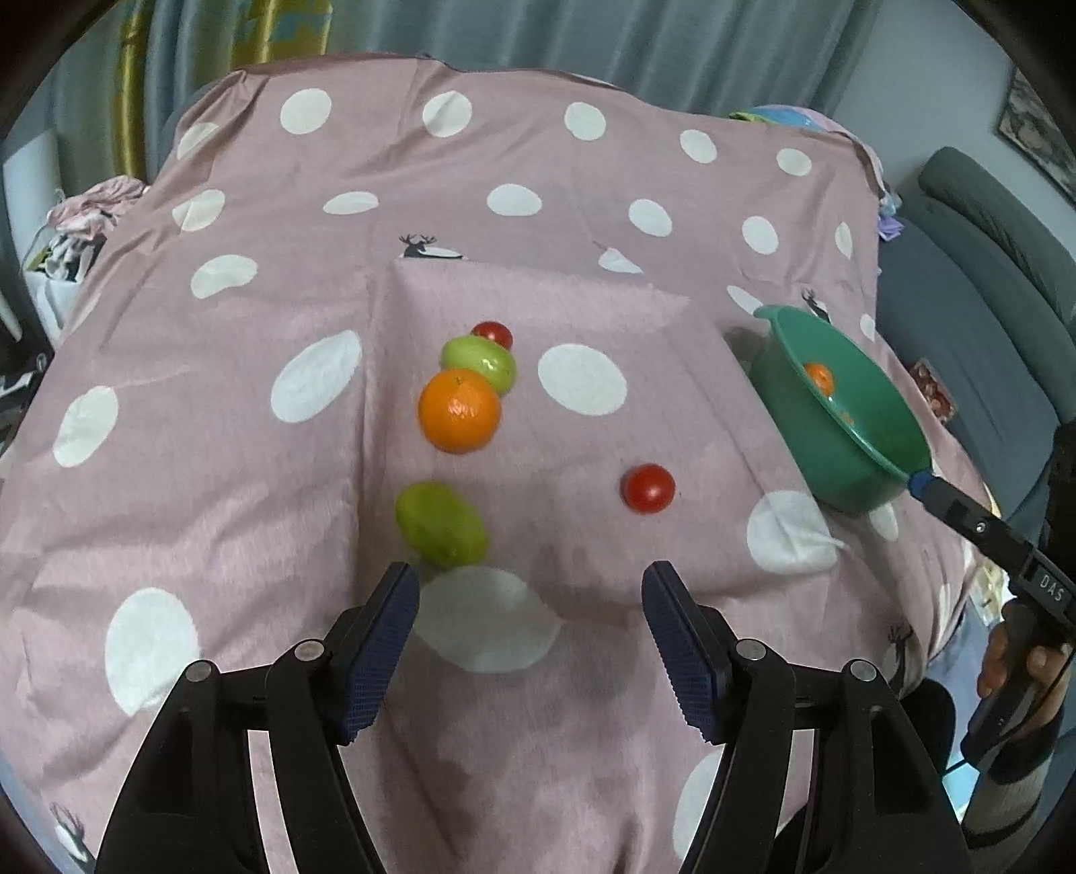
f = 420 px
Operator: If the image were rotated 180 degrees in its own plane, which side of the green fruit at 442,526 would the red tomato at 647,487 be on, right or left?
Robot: left
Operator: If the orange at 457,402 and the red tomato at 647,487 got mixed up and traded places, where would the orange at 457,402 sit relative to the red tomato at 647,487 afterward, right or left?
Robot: right
